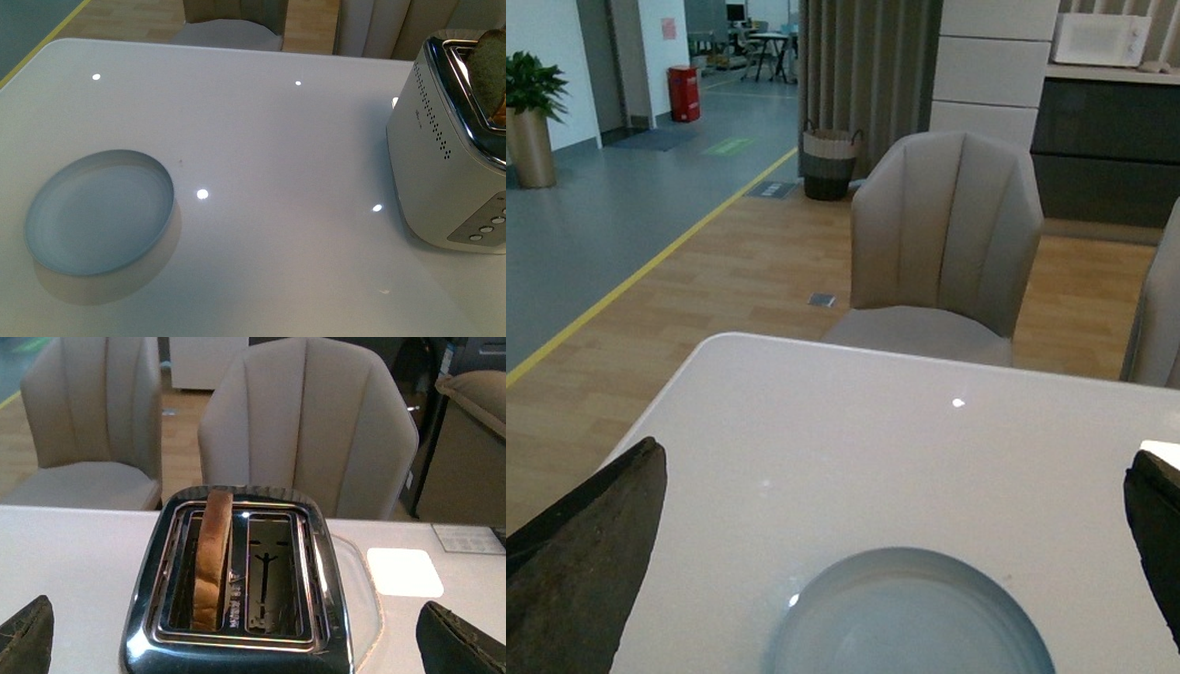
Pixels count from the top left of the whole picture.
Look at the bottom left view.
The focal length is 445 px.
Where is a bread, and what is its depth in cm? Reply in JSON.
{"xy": [211, 560], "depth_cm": 31.9}
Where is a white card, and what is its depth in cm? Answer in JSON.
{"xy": [403, 571], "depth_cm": 61.6}
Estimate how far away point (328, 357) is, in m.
1.023
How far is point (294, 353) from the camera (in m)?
1.034
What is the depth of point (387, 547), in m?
0.659
